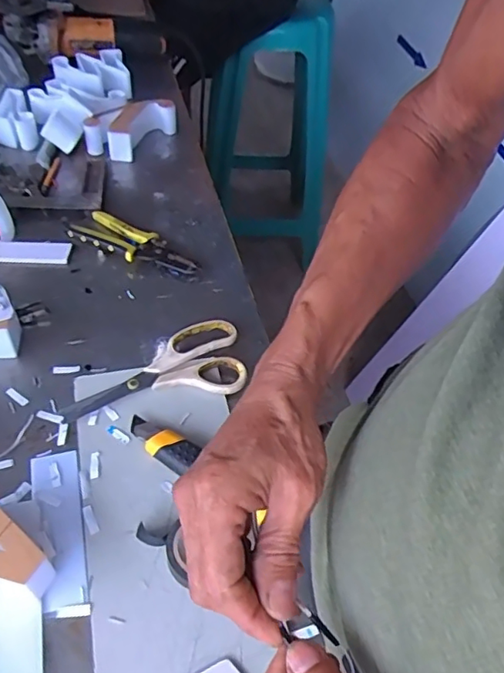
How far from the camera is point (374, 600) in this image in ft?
0.83

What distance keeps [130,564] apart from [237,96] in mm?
1411

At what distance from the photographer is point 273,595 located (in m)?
0.27

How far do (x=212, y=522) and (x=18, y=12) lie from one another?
91.5 centimetres

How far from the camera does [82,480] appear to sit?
46.1 centimetres

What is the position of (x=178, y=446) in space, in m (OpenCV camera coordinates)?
(-0.063, 0.094, 0.473)

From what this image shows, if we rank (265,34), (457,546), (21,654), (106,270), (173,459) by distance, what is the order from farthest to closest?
1. (265,34)
2. (106,270)
3. (173,459)
4. (21,654)
5. (457,546)

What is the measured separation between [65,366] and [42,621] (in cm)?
23.8

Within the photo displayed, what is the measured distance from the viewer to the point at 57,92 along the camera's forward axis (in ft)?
2.70

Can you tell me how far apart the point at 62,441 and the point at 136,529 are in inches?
4.41

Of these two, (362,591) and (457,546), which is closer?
(457,546)

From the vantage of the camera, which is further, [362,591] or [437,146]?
[437,146]

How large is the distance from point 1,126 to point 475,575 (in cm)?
80.3

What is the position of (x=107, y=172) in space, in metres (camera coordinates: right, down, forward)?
(-0.194, -0.218, 0.759)

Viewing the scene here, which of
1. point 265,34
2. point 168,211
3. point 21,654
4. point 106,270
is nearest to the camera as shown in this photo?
point 21,654

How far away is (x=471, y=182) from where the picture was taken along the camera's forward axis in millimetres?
410

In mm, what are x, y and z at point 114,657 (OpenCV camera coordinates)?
(-96, 224, 376)

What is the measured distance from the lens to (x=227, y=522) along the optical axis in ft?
0.86

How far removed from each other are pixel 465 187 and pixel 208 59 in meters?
1.12

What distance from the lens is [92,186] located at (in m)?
0.73

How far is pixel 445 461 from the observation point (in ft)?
0.79

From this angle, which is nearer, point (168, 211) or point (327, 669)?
point (327, 669)

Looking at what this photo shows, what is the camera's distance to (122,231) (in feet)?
2.22
